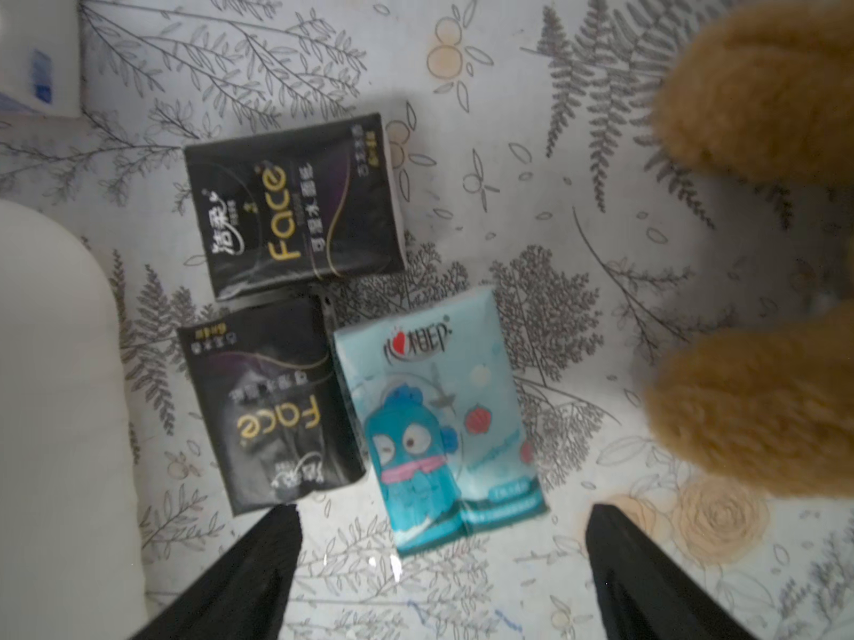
How do I get my jaws over to the teal fish packet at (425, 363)? Need all three directions. Roughly is fine. Answer in a sentence.

The fingertips need to go 1 cm to the left, 3 cm up and 3 cm forward.

